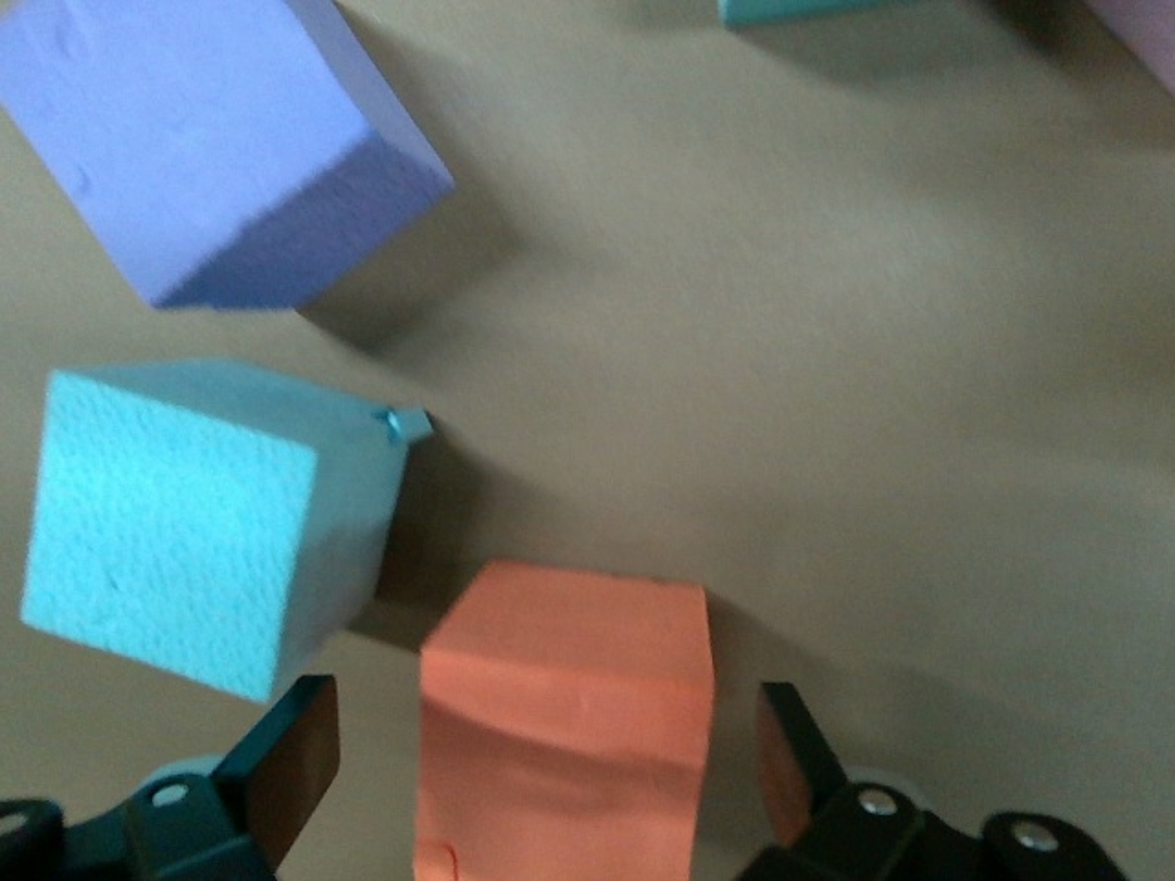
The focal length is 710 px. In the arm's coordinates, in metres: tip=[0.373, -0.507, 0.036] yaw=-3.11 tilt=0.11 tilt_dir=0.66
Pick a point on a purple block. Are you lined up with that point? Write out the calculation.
Purple block: pixel (226, 138)
Spot straight below the gripper: (548, 717)
Error right in the image ≈ -0.056 m
Error up in the image ≈ 0.126 m
Image right, in the arm's axes = (cos(yaw), sin(yaw)) = (cos(-3.11), sin(-3.11)) = (-1.000, -0.032)
Image up, in the arm's axes = (-sin(yaw), cos(yaw)) = (0.032, -1.000)
Move = error right × image right + error up × image up = -0.056 × (-1.000, -0.032) + 0.126 × (0.032, -1.000) = (0.060, -0.124) m
New position = tip + move = (0.373, -0.507) + (0.060, -0.124) = (0.433, -0.631) m
Distance to move = √(0.060² + (-0.124)²) = 0.138 m
Lined up (within 0.02 m)? 0.138 ≥ 0.02, so no
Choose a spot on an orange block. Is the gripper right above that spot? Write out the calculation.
Orange block: pixel (570, 680)
Spot straight below the gripper: (548, 717)
Error right in the image ≈ 0.007 m
Error up in the image ≈ 0.018 m
Image right, in the arm's axes = (cos(yaw), sin(yaw)) = (cos(-3.11), sin(-3.11)) = (-1.000, -0.032)
Image up, in the arm's axes = (-sin(yaw), cos(yaw)) = (0.032, -1.000)
Move = error right × image right + error up × image up = 0.007 × (-1.000, -0.032) + 0.018 × (0.032, -1.000) = (-0.006, -0.018) m
New position = tip + move = (0.373, -0.507) + (-0.006, -0.018) = (0.367, -0.525) m
Distance to move = √((-0.006)² + (-0.018)²) = 0.019 m
Lined up (within 0.02 m)? 0.019 < 0.02, so yes
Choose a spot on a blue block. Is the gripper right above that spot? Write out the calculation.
Blue block: pixel (217, 494)
Spot straight below the gripper: (548, 717)
Error right in the image ≈ -0.065 m
Error up in the image ≈ 0.056 m
Image right, in the arm's axes = (cos(yaw), sin(yaw)) = (cos(-3.11), sin(-3.11)) = (-1.000, -0.032)
Image up, in the arm's axes = (-sin(yaw), cos(yaw)) = (0.032, -1.000)
Move = error right × image right + error up × image up = -0.065 × (-1.000, -0.032) + 0.056 × (0.032, -1.000) = (0.067, -0.054) m
New position = tip + move = (0.373, -0.507) + (0.067, -0.054) = (0.440, -0.561) m
Distance to move = √(0.067² + (-0.054)²) = 0.086 m
Lined up (within 0.02 m)? 0.086 ≥ 0.02, so no
